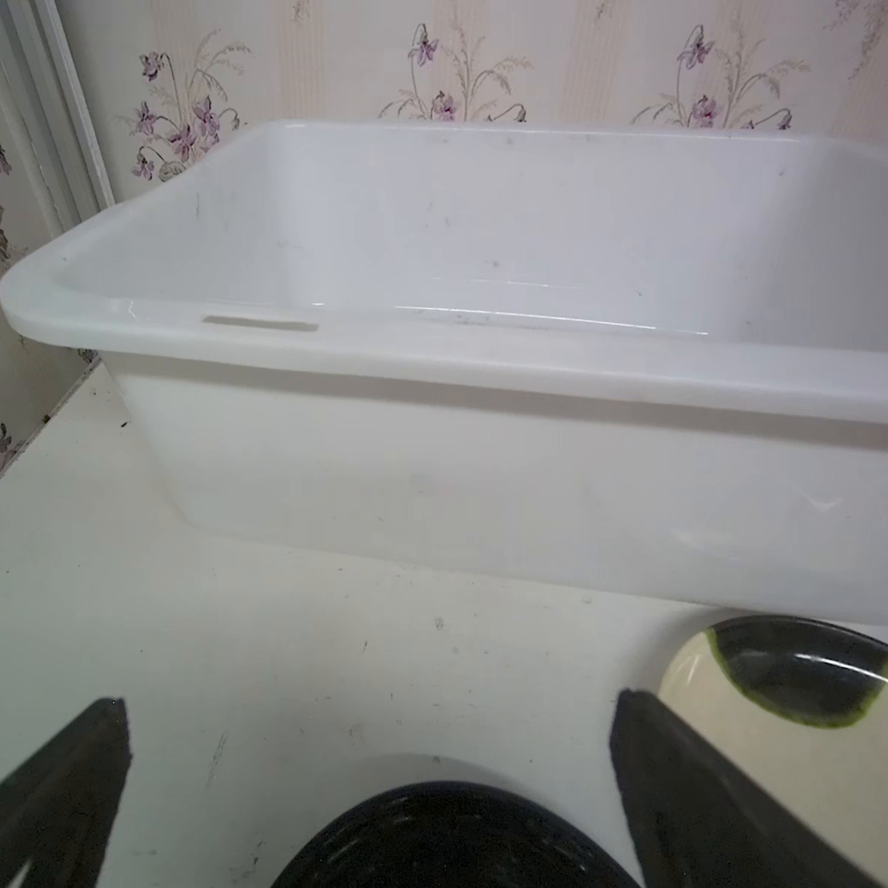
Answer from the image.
If the white plastic bin at column 673, row 365 must end up exactly halfway across the photo, which way does it travel, left or right? left
If only the right half of the picture were blacked out, would the white plastic bin at column 673, row 365 be mostly blacked out too? yes
